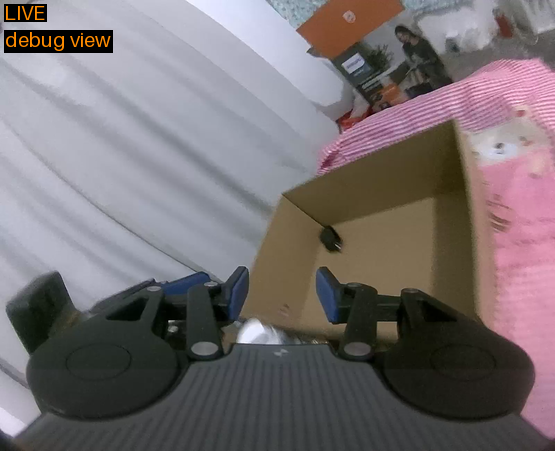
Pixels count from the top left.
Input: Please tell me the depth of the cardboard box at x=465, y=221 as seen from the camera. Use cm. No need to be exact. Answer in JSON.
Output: {"value_cm": 24}
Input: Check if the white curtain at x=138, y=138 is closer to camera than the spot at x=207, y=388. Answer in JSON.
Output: {"value": false}
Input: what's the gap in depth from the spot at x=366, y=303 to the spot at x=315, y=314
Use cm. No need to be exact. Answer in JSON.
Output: {"value_cm": 27}
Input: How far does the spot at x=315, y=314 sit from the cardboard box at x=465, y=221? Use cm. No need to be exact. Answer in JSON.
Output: {"value_cm": 23}
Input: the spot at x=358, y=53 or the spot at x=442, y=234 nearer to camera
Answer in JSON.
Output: {"value": "spot at x=442, y=234"}
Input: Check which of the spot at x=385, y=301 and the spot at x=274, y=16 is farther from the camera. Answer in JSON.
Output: {"value": "spot at x=274, y=16"}
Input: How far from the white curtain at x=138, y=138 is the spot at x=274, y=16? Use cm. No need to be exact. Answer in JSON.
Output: {"value_cm": 117}
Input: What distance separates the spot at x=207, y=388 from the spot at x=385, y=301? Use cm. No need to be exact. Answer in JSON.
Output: {"value_cm": 7}
